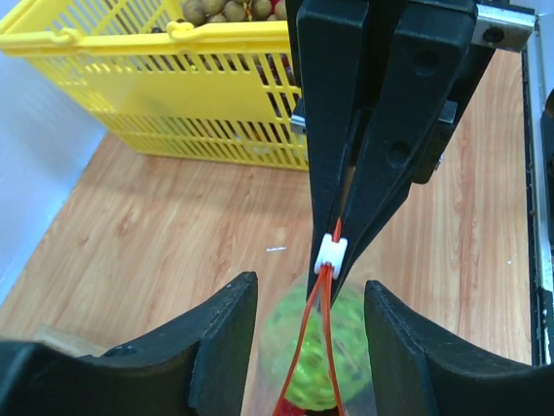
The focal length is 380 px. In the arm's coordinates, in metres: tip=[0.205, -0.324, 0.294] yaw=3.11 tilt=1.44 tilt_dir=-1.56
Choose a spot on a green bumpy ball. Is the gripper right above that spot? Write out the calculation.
Green bumpy ball: pixel (310, 392)
Going straight down, the gripper lands at: (316, 295)
Error right in the image ≈ -0.026 m
Error up in the image ≈ -0.022 m
Image right, in the arm's axes = (cos(yaw), sin(yaw)) = (cos(3.11), sin(3.11)) = (-1.000, 0.032)
Image up, in the arm's axes = (-sin(yaw), cos(yaw)) = (-0.032, -1.000)
Move = error right × image right + error up × image up = -0.026 × (-1.000, 0.032) + (-0.022) × (-0.032, -1.000) = (0.027, 0.021) m
New position = tip + move = (0.205, -0.324) + (0.027, 0.021) = (0.232, -0.303) m
Length of the move = √(0.027² + 0.021²) = 0.034 m
Lined up (within 0.02 m)? 0.034 ≥ 0.02, so no
